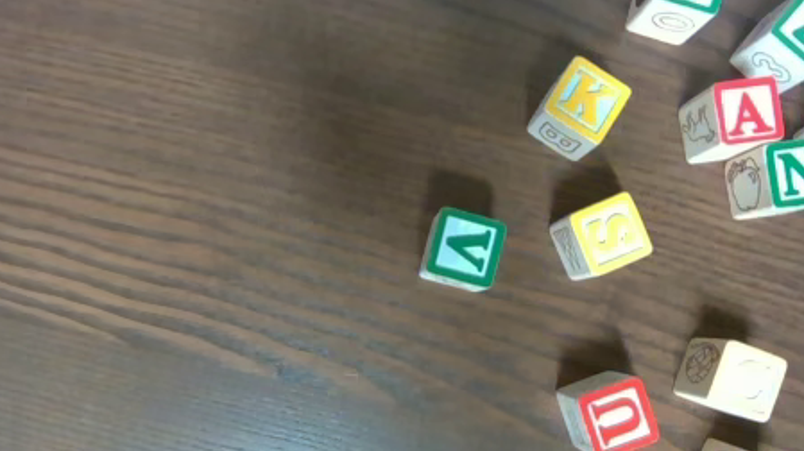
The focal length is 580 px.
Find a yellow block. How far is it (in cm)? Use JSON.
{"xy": [588, 99], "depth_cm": 26.0}
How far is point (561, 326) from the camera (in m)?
0.288
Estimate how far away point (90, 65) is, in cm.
28.7
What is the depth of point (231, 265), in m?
0.285
